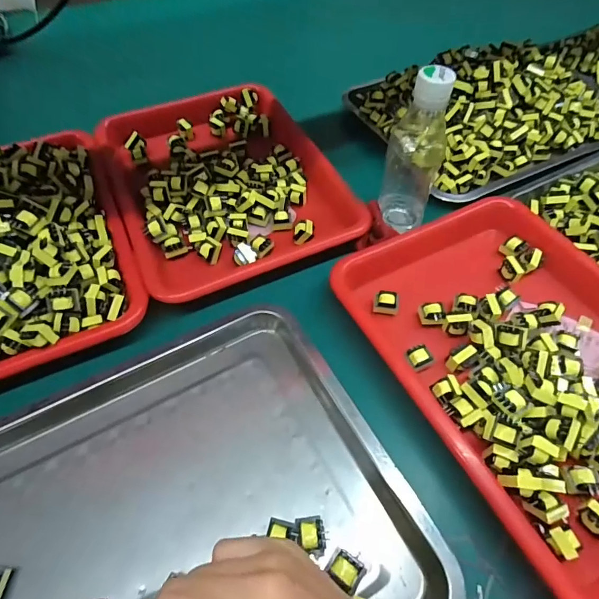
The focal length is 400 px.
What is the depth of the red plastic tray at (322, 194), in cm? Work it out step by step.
Edge pixels: (141, 279), (366, 204)
True size ≈ 29.8 cm
Apparent size = √((366 - 141)² + (279 - 204)²) = 237 px
Depth = focal length · true size / apparent size = 400 · 29.8 / 237 = 50.3 cm
